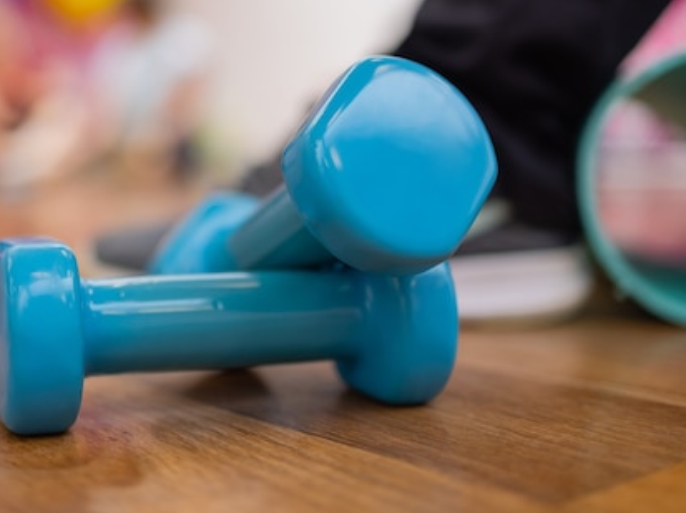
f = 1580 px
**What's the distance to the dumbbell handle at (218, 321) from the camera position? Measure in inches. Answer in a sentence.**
The distance from the camera to the dumbbell handle at (218, 321) is 21.3 in.

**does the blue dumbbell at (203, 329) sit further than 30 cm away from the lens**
yes

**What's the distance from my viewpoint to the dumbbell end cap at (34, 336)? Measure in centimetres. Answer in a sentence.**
The distance between the lens and the dumbbell end cap at (34, 336) is 50.4 cm.

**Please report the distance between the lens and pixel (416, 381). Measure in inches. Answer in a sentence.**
Looking through the camera, pixel (416, 381) is about 21.5 in away.

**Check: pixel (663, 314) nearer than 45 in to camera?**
yes

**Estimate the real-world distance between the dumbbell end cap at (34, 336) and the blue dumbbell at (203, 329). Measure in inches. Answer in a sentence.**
The segment joining the dumbbell end cap at (34, 336) and the blue dumbbell at (203, 329) has a length of 2.5 in.

